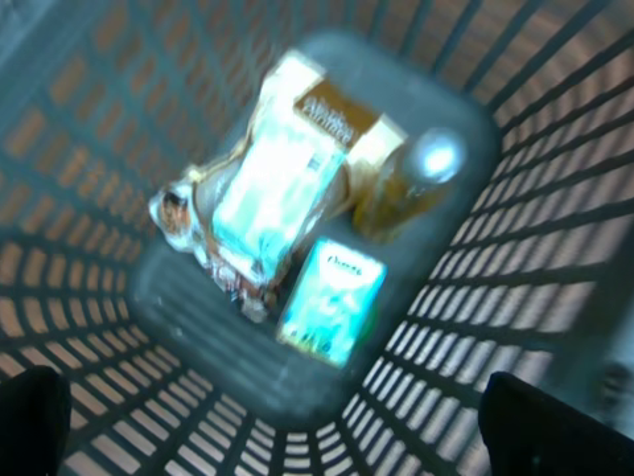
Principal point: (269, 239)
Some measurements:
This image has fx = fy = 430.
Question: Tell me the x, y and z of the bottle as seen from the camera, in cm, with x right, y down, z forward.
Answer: [8.9, -3.9, 25.4]

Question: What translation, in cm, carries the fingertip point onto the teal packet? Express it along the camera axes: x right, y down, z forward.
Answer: [5.0, -0.7, 19.4]

